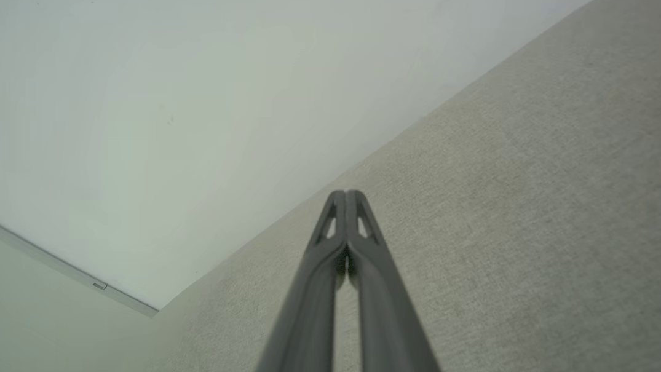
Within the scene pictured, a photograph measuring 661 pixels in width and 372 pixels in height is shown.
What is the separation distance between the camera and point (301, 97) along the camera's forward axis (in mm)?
599

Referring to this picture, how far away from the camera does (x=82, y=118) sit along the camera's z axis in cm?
64.8

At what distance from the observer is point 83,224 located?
810 mm

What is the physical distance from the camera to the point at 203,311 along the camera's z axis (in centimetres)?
46.8

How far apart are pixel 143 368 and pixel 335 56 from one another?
2.053 feet

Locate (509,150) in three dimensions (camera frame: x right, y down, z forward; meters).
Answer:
(0.152, -0.030, 0.248)

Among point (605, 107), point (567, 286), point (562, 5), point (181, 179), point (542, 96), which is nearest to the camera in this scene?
point (567, 286)

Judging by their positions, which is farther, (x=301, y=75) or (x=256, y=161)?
(x=256, y=161)

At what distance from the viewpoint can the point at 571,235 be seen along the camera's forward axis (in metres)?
0.170

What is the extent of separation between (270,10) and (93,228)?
741 mm

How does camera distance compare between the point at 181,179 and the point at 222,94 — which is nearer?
the point at 222,94

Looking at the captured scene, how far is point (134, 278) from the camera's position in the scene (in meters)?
0.925

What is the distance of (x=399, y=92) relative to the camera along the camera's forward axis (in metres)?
0.584

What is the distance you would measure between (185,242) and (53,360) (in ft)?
1.521

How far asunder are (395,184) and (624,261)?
0.681ft

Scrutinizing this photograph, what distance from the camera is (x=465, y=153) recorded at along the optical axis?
0.942ft

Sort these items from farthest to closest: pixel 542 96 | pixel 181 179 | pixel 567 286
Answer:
pixel 181 179 > pixel 542 96 > pixel 567 286

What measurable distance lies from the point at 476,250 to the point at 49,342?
3.644ft

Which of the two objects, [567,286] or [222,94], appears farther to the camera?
[222,94]

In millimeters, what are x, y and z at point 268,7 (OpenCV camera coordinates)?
(-107, -310, 517)

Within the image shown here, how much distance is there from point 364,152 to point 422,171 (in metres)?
0.348

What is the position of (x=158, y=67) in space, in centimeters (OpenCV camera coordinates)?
(-33.1, -22.8, 58.2)

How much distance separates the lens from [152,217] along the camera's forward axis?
2.584 feet
